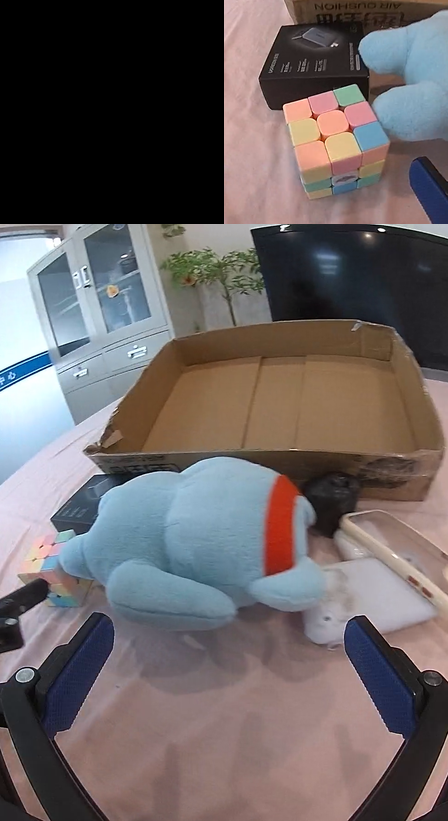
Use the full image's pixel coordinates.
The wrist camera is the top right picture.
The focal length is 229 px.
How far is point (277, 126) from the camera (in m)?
0.210
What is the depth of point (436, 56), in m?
0.111
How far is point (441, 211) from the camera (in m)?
0.074
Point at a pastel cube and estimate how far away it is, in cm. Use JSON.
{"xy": [336, 140], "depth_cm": 12.0}
